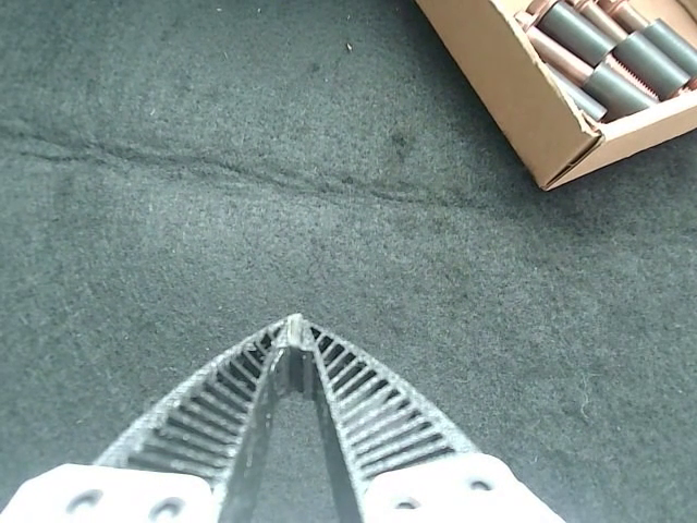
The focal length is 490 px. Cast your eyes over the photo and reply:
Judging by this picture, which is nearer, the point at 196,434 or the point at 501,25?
the point at 196,434

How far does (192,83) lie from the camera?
202 mm

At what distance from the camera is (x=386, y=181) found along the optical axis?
19.9 cm

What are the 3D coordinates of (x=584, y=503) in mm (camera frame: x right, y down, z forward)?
(80, 81, 163)

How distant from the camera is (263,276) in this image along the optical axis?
6.90 inches

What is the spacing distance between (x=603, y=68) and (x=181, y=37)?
0.180 metres

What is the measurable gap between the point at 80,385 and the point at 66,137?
0.091m

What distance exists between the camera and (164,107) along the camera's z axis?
19.6cm

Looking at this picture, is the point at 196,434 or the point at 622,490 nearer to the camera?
the point at 196,434

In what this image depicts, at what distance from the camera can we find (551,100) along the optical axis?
0.180 metres

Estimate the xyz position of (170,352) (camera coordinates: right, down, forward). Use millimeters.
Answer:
(-55, 31, 160)

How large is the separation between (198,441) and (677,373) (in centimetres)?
18.2

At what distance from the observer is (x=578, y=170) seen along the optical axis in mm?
196

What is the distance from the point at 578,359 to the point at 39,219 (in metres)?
0.197

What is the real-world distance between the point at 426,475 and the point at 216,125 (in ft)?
0.522

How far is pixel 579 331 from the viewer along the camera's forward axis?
18.7 centimetres

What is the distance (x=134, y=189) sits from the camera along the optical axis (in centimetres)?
18.0

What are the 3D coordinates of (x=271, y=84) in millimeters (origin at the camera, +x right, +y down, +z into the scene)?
(-29, -72, 208)

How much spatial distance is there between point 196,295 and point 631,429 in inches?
6.27

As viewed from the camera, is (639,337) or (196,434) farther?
(639,337)

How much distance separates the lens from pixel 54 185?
0.176 metres
